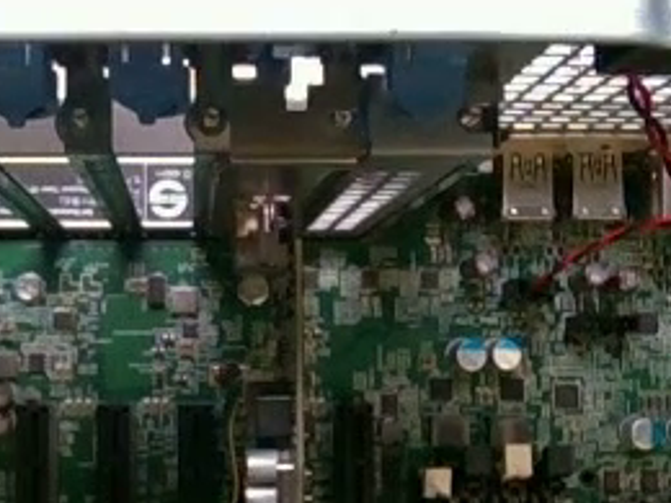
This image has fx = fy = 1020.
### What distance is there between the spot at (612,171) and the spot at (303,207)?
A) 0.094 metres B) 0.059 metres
A) 0.094 metres

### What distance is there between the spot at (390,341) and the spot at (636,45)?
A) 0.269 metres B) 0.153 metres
B) 0.153 metres

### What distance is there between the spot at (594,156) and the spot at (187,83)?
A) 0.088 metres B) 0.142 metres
B) 0.142 metres

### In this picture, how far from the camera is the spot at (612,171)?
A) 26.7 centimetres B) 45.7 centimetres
A) 26.7 centimetres

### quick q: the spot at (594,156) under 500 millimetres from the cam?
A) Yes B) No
A) Yes

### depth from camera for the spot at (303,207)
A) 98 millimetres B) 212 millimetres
B) 212 millimetres

